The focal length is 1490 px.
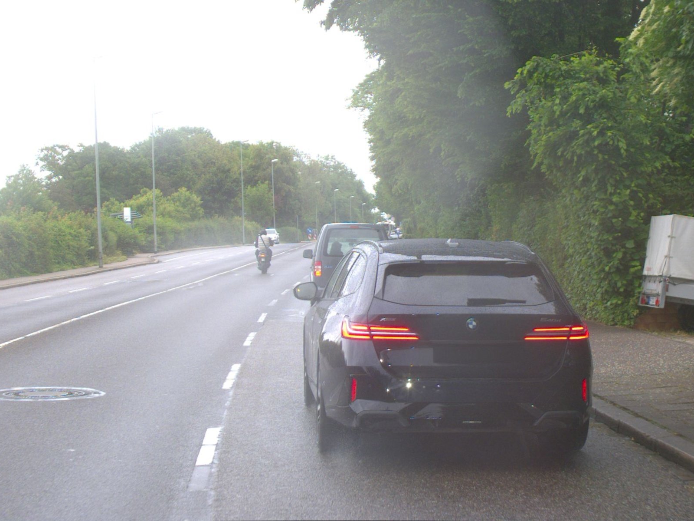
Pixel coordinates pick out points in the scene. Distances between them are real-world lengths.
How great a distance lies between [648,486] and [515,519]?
857 millimetres

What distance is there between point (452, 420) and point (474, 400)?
0.18 meters

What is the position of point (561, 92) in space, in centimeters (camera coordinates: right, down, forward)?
(341, -265, 2363)

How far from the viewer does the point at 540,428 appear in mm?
9193

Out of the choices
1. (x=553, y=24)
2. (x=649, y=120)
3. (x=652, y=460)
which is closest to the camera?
(x=652, y=460)

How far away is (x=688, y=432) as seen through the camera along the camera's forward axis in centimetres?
1091

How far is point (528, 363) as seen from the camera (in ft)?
30.0

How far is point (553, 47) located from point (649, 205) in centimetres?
705

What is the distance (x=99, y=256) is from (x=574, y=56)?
47137mm

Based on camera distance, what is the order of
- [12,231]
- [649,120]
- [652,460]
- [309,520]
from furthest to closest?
[12,231] > [649,120] > [652,460] > [309,520]

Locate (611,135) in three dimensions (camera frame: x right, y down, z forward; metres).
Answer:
(3.88, -1.82, 21.83)

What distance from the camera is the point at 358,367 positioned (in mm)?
9166

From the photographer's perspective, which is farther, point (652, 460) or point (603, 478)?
point (652, 460)

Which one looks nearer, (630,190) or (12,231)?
(630,190)

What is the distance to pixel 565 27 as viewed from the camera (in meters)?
27.6

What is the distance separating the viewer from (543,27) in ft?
92.0

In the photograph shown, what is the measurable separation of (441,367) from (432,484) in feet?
2.35

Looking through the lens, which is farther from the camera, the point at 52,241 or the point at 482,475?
the point at 52,241

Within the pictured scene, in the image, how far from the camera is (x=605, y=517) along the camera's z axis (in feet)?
29.9

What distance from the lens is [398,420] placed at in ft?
29.9

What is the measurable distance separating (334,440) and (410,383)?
23.1 inches

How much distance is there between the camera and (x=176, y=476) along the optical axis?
375 inches

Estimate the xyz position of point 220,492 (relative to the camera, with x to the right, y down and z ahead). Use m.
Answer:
(-0.76, 1.38, 8.88)
